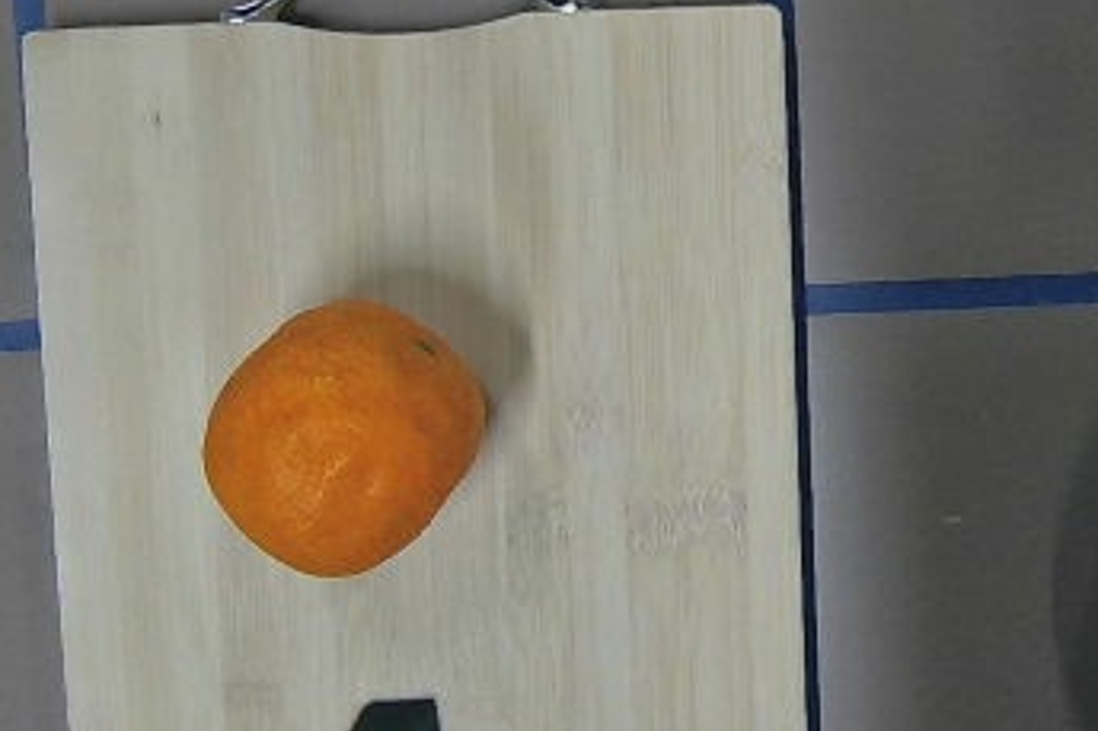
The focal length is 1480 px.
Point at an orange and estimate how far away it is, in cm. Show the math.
Position in the image: (346, 435)
Opposite edges: (256, 542), (426, 330)
Apparent size = √((426 - 256)² + (542 - 330)²) = 272 px
True size ≈ 7.7 cm
Depth = focal length · true size / apparent size = 1480 · 7.7 / 272 = 41.9 cm
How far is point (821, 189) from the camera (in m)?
0.475
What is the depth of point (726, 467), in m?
0.472
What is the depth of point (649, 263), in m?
0.469
